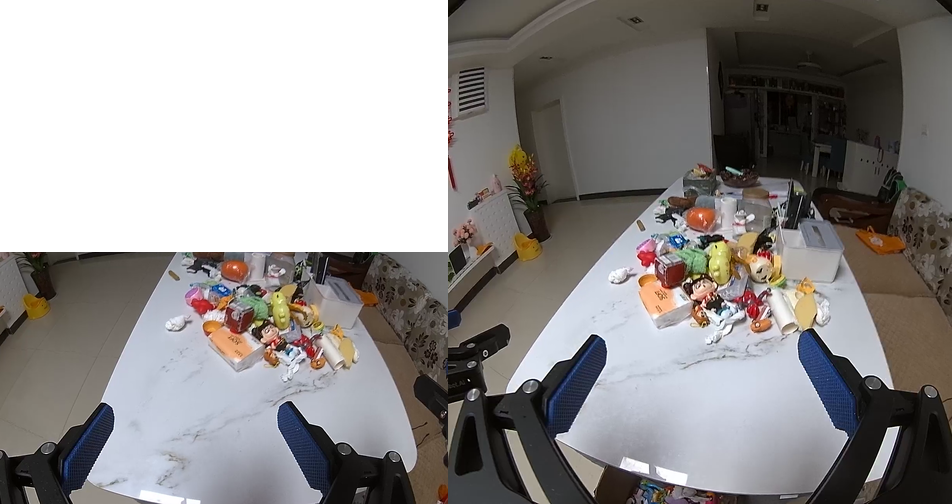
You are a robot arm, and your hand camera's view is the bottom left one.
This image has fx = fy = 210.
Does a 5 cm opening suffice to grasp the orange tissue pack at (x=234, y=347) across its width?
No
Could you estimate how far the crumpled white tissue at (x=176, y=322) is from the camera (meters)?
0.566
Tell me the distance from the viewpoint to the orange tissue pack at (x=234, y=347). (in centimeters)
47.5
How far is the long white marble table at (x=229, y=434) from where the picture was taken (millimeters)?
367
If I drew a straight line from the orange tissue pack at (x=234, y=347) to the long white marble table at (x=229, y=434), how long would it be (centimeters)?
19.8
